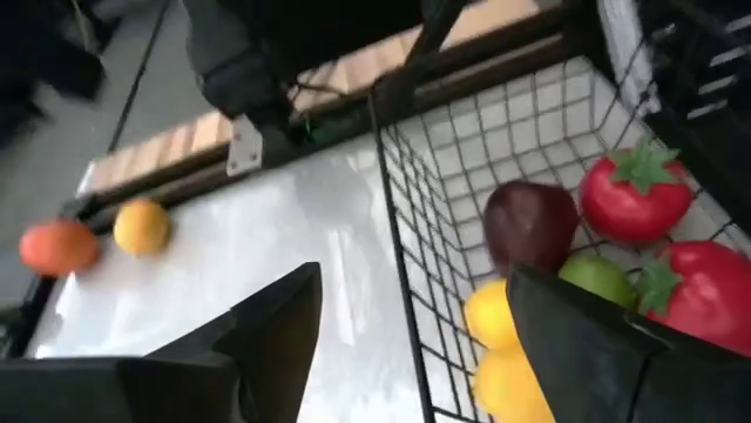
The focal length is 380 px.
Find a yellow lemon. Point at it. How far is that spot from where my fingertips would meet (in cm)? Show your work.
Where the fingertips would meet: at (414, 281), depth ≈ 11.0 cm
Yellow lemon: at (142, 222), depth ≈ 44.6 cm
Forward = object depth - fingertip depth = 44.6 - 11.0 = 33.6 cm
Right of the fingertips ≈ -29.0 cm
Down from the fingertips ≈ -1.0 cm
Straight-line distance = sqrt(forward^2 + right^2 + down^2) = sqrt(33.6^2 + (-29.0)^2 + (-1.0)^2) = 44.4 cm
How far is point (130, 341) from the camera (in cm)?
40.4
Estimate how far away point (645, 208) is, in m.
0.244
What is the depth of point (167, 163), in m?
0.552
